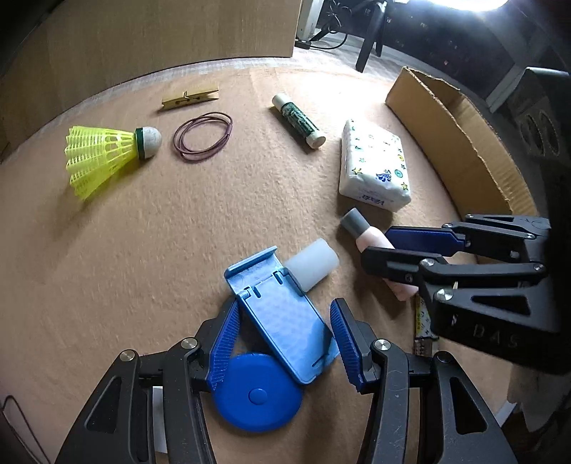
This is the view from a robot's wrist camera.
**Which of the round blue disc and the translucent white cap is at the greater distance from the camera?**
Probably the translucent white cap.

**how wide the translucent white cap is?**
Something like 1.2 inches.

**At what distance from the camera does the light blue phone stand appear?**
It's roughly 4.5 inches from the lens.

